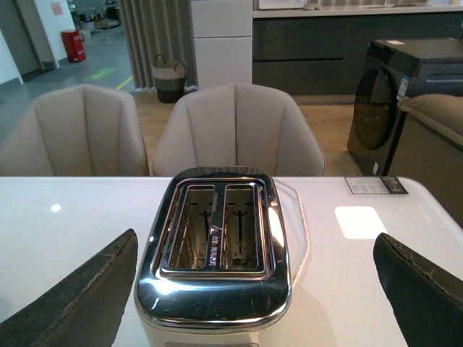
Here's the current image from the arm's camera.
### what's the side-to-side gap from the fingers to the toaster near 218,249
left: 2.3 centimetres

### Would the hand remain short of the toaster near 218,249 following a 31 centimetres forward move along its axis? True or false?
false

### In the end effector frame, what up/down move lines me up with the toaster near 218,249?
down: 15.0 centimetres

